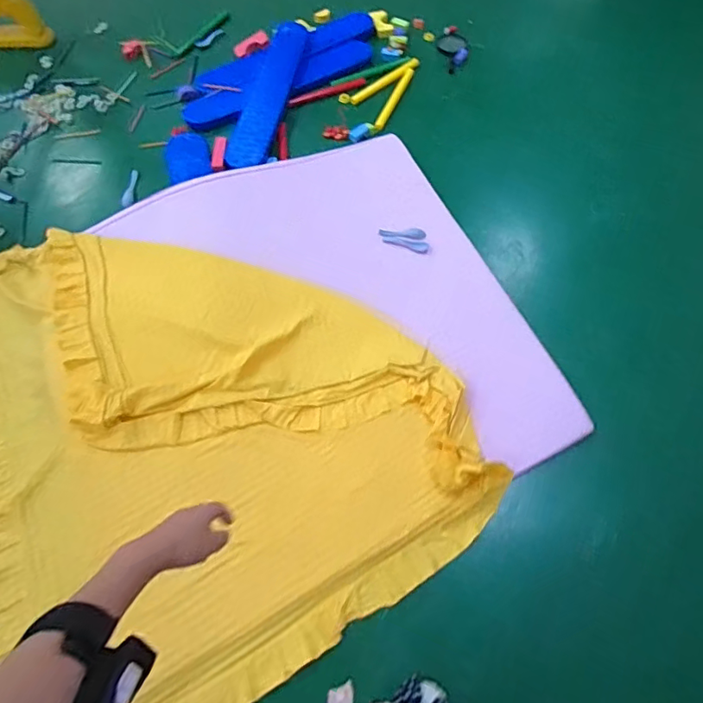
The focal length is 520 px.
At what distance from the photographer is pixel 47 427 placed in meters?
1.53

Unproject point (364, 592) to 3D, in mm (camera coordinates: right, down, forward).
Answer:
(41, 529, 1292)

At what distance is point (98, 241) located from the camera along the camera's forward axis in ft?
5.95

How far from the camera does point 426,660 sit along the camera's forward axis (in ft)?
4.01

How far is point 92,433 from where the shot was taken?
144.1cm

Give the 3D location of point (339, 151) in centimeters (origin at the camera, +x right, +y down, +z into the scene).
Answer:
(-4.2, -76.2, 191.9)

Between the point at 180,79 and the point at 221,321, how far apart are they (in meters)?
1.40

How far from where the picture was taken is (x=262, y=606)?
51.44 inches

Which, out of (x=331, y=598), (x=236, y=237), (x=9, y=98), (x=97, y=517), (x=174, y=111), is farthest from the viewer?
(x=9, y=98)

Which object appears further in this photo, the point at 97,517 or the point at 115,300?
the point at 115,300

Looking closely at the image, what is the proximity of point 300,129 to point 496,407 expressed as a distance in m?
1.36

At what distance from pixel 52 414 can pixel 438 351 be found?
1025 mm

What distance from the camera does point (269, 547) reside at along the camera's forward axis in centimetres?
134.6

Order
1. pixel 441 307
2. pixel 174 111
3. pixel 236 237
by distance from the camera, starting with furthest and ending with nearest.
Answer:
pixel 174 111, pixel 236 237, pixel 441 307

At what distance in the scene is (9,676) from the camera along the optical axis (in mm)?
397

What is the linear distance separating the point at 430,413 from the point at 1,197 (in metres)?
1.73

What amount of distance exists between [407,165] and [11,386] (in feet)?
4.45

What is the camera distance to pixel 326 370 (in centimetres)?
150.5

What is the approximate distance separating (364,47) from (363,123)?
0.48 metres

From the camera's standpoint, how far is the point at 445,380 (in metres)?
1.44

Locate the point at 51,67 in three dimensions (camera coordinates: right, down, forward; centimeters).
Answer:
(-131.9, -127.2, 237.4)

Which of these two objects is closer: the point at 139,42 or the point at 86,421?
the point at 86,421
